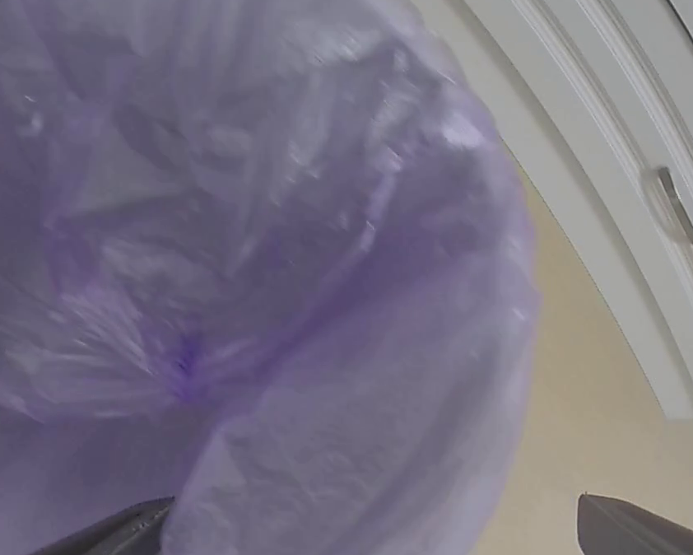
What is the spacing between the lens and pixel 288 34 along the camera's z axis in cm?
12.5

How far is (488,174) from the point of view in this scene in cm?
12.5

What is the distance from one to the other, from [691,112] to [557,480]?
17.29 inches

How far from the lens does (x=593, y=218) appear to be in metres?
0.502

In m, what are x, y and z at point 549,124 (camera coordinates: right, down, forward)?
(0.244, -0.187, 0.468)

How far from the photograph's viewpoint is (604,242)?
1.673ft

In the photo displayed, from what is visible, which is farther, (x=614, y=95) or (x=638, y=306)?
(x=638, y=306)

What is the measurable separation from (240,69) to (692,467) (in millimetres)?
997

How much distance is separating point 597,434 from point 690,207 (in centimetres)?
31.8

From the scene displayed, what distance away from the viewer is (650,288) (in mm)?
490

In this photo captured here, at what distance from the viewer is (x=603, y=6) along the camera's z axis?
34.1cm

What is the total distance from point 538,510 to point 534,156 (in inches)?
17.15

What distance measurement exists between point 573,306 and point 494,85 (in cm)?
30.7

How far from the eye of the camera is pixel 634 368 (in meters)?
0.576

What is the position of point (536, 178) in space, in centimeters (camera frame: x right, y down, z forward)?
(25.1, -13.3, 52.7)

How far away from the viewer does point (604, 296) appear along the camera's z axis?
558 mm

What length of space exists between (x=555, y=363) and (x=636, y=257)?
0.582 feet

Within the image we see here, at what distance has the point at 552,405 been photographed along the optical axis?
0.466 m

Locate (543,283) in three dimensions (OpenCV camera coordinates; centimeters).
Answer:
(24.8, 0.7, 50.4)
